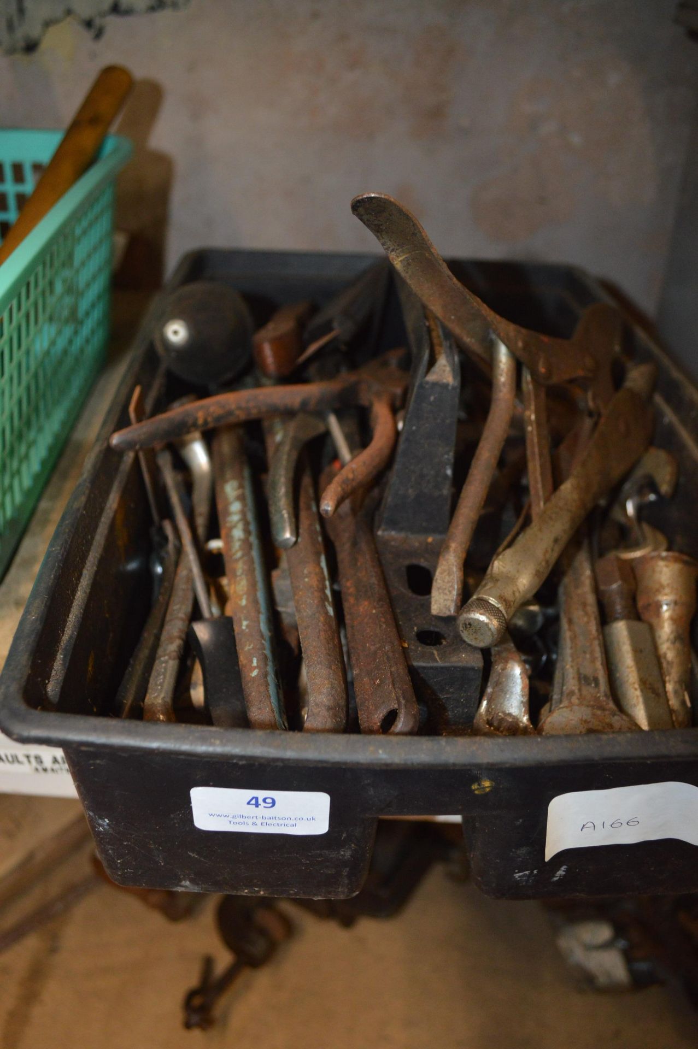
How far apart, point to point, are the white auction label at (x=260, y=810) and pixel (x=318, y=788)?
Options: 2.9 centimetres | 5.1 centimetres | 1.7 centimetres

2.9 centimetres

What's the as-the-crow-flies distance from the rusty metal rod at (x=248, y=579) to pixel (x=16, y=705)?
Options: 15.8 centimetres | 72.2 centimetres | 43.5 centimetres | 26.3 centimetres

15.8 centimetres

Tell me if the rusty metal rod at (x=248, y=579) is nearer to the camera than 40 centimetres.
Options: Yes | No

No

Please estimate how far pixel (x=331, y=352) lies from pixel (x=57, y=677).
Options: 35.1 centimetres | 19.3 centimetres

35.1 centimetres

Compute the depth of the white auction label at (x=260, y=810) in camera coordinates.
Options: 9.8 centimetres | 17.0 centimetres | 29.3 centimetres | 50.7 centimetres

50.7 centimetres

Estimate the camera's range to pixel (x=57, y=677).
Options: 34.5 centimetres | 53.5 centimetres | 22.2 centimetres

53.5 centimetres

